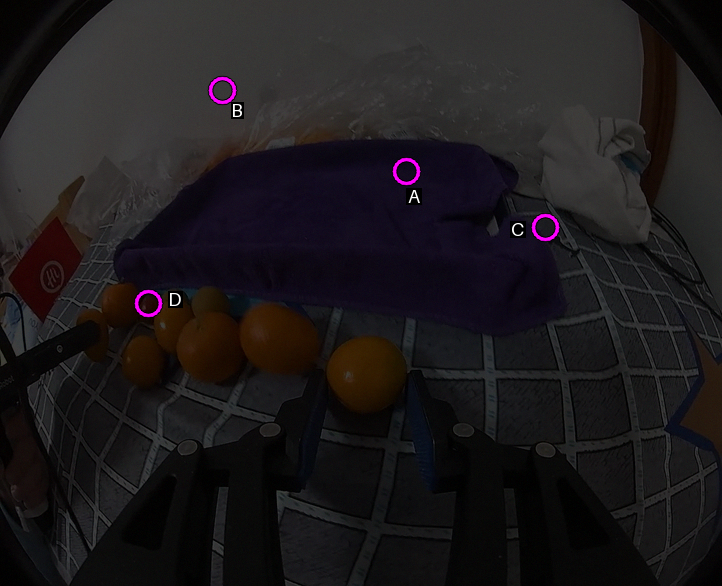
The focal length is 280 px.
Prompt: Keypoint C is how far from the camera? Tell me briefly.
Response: Around 19.3 centimetres.

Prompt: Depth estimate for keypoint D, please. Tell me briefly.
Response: About 16.6 centimetres.

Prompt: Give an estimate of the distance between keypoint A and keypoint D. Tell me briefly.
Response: About 27.0 centimetres, straight-line.

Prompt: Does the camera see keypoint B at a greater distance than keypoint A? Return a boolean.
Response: true

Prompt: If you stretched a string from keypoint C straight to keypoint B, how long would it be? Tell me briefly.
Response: I get 55.9 centimetres.

